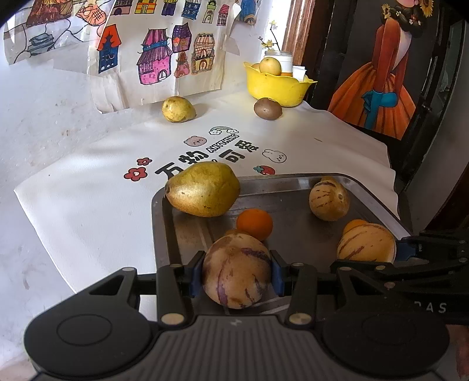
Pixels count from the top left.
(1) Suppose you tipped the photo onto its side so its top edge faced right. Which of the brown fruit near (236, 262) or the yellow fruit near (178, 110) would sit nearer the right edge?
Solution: The yellow fruit
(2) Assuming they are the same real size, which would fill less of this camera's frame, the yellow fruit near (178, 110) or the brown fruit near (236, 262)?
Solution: The yellow fruit
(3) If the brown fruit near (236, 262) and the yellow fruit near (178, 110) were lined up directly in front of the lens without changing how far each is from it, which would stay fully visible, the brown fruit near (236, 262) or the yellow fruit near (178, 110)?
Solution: The brown fruit
